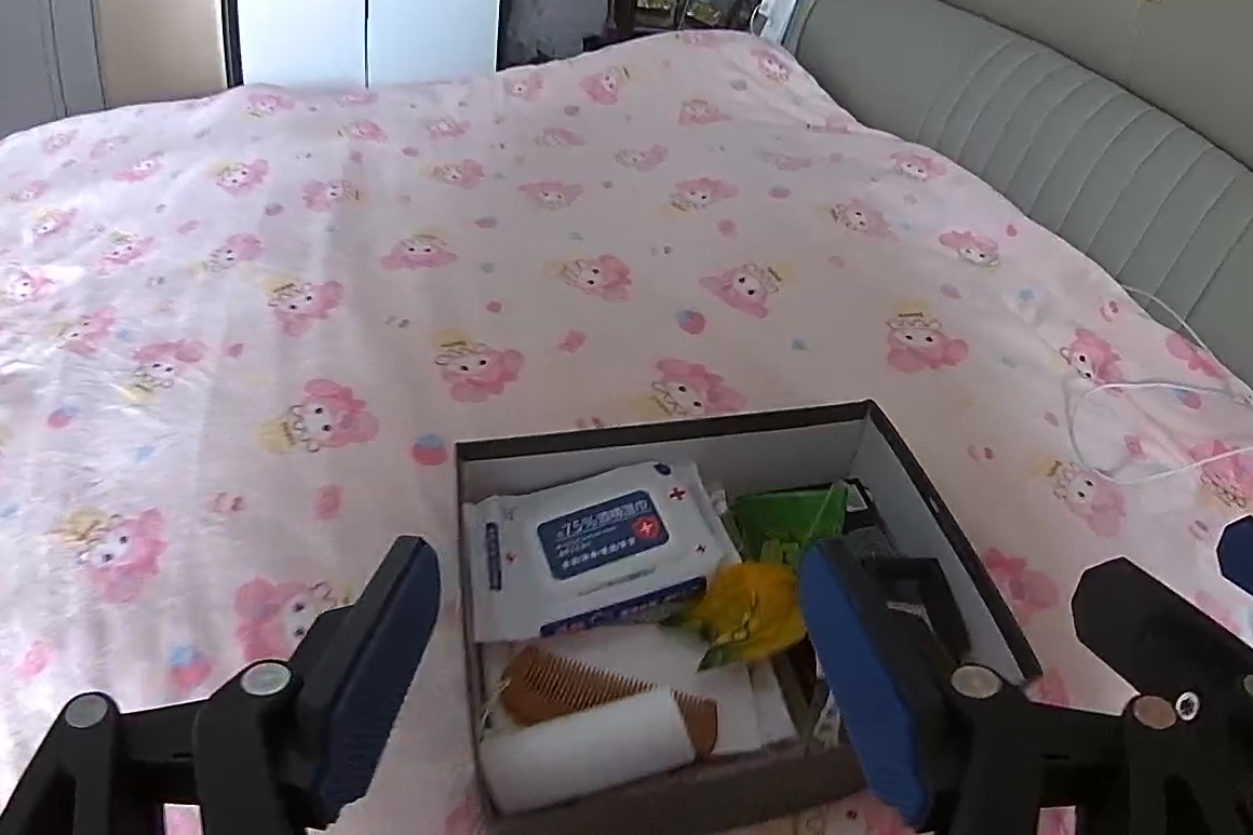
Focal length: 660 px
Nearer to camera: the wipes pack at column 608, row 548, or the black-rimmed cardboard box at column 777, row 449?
the wipes pack

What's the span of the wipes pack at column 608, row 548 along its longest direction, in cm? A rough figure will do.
16 centimeters

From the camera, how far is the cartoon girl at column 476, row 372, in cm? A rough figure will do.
59 centimeters

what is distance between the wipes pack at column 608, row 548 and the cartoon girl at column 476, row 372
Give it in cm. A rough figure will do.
25 centimeters

